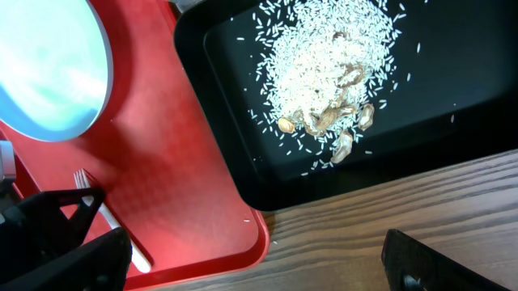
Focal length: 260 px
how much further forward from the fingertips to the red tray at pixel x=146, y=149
Approx. 19 centimetres

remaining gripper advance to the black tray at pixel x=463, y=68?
Approx. 15 centimetres

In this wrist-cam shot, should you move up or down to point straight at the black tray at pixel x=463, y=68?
Up

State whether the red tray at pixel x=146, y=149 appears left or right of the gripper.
Left

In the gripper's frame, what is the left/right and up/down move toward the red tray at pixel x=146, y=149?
Left 12 centimetres; down 6 centimetres

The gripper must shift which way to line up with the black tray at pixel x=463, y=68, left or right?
Right

